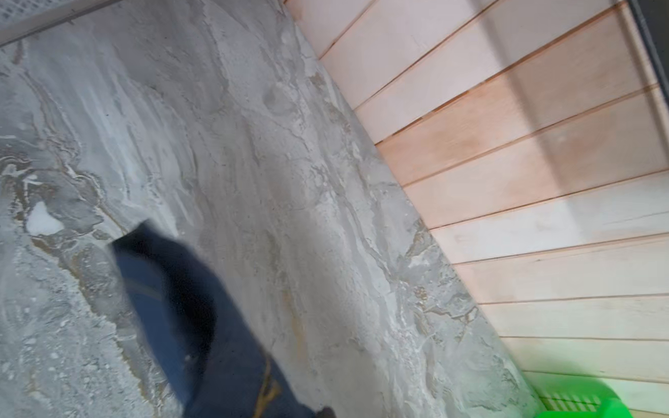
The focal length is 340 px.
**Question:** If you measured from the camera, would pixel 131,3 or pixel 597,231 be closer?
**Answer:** pixel 131,3

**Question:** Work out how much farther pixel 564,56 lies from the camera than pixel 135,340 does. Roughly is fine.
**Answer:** about 7 cm

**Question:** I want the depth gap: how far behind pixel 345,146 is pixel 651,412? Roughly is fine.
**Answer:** about 8 cm

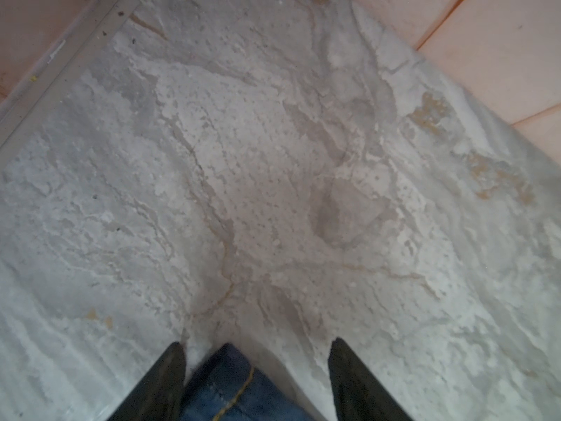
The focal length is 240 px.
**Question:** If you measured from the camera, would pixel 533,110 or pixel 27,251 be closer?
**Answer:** pixel 27,251

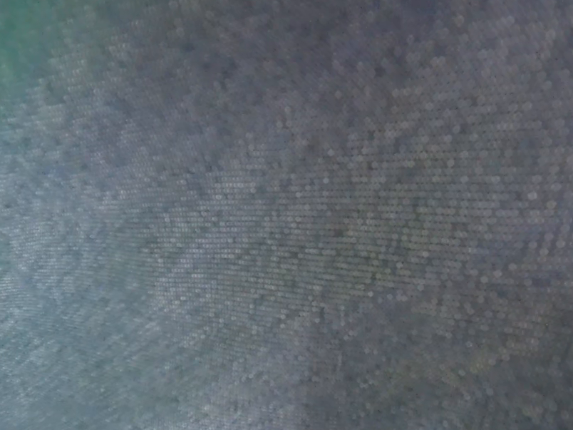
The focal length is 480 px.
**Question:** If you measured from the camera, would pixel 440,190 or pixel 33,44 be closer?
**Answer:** pixel 440,190

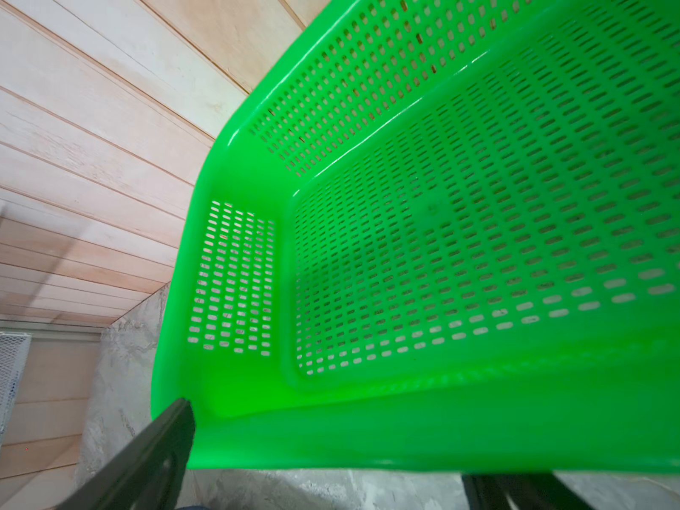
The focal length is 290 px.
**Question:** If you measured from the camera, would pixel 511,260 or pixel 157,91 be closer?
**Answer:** pixel 511,260

